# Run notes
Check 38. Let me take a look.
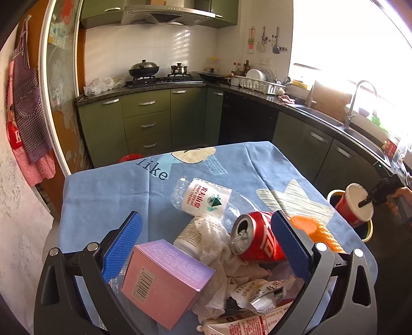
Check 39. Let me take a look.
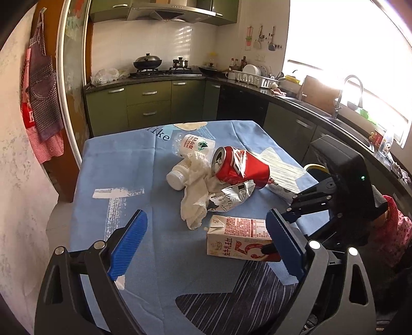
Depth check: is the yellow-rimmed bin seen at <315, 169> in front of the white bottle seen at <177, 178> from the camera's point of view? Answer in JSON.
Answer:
{"value": false}
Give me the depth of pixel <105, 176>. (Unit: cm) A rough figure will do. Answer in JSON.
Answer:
{"value_cm": 31}
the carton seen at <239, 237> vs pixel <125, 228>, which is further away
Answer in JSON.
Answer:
{"value": "carton seen at <239, 237>"}
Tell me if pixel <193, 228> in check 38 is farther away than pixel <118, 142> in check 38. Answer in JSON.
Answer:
{"value": false}
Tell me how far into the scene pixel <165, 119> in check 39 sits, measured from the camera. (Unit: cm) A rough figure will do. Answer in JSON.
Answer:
{"value_cm": 159}
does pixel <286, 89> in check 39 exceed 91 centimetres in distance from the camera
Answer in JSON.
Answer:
{"value": true}
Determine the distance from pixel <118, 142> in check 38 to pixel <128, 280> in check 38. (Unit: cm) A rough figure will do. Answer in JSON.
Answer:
{"value_cm": 143}
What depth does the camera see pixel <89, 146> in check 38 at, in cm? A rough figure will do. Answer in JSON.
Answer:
{"value_cm": 116}
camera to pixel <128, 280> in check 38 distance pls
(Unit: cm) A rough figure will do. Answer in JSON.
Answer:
{"value_cm": 13}
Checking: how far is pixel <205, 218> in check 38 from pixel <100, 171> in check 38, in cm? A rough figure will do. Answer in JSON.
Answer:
{"value_cm": 29}
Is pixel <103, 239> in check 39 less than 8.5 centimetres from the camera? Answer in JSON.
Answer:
{"value": false}
